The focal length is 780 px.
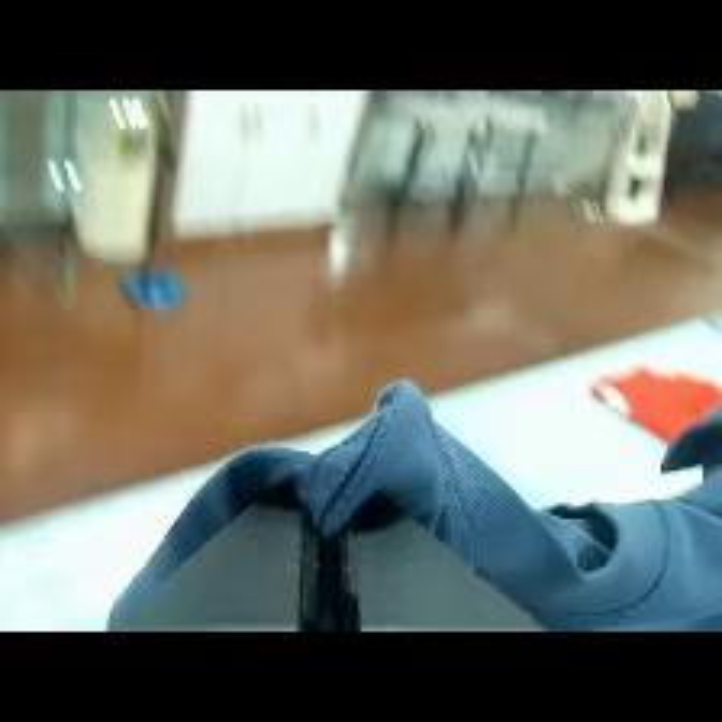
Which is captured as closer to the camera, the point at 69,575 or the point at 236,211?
the point at 69,575

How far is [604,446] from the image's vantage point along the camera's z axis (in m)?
1.220

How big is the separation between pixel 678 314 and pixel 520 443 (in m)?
0.772

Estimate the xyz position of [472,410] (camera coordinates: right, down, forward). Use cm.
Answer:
(21.1, 5.8, 120.7)

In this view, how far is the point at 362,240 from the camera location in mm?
1638

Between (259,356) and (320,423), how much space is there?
170 millimetres

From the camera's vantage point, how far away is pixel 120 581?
794 millimetres

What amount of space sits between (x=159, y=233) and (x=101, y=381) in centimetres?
47.4

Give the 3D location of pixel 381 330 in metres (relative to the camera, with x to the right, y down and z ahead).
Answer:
(0.079, -0.075, 1.347)

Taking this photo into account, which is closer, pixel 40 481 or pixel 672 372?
pixel 40 481

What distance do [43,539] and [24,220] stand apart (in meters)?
0.735

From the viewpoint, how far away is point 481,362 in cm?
134.1

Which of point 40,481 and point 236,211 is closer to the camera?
point 40,481

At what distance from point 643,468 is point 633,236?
106.2 cm

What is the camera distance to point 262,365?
3.851 ft

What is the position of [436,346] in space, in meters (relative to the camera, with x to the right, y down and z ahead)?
(0.174, -0.047, 1.346)

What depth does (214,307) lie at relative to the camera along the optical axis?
127.8cm

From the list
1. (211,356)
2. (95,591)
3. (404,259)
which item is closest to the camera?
(95,591)

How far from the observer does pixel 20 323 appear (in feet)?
3.652

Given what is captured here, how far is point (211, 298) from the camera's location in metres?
1.301

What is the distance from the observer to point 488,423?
1.191 m

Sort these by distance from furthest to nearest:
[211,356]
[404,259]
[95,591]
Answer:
1. [404,259]
2. [211,356]
3. [95,591]

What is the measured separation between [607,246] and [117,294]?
4.199 feet
